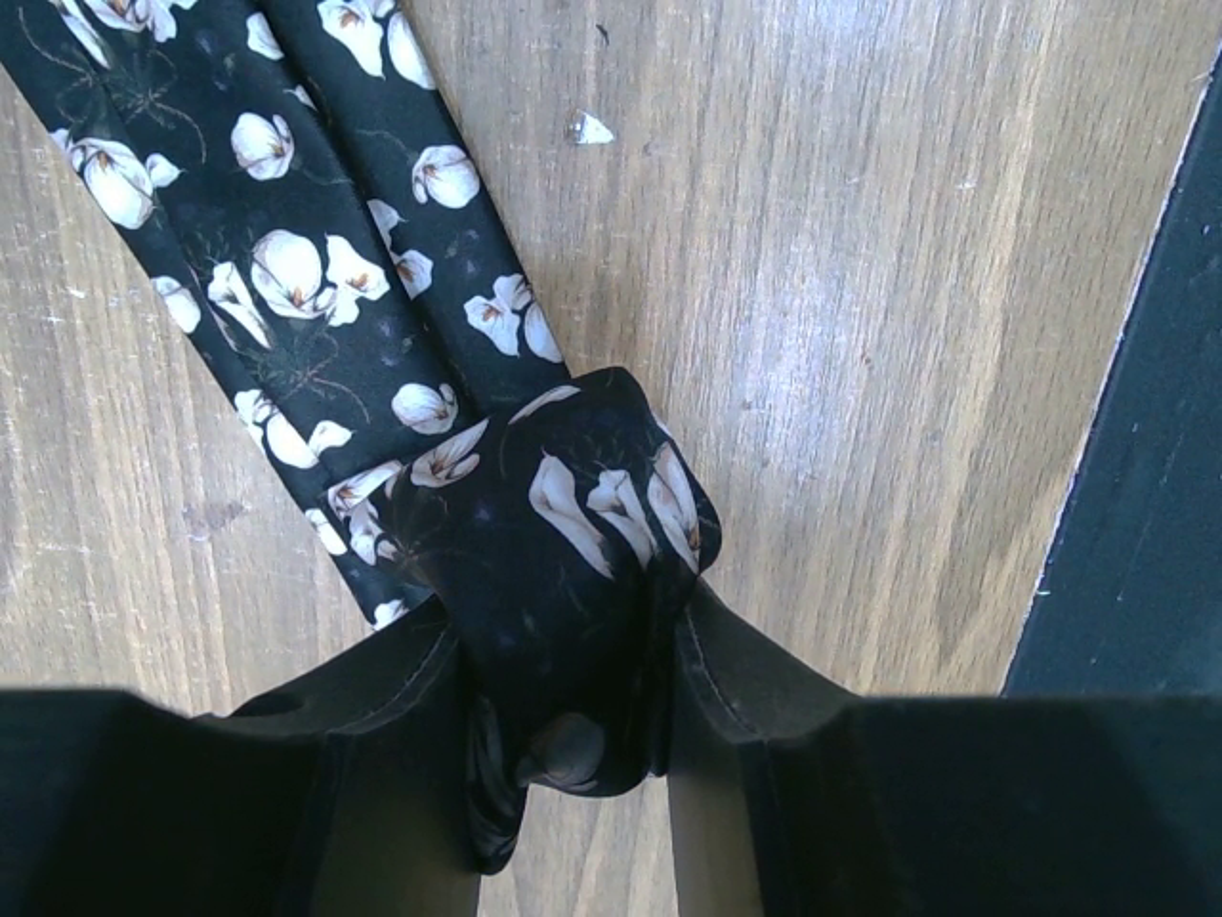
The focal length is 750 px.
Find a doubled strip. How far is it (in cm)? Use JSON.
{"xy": [306, 270], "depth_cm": 14.1}
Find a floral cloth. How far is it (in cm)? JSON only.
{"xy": [583, 509], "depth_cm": 10.3}
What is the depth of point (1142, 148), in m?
0.140
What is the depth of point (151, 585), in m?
0.175
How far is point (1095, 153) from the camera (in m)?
0.141
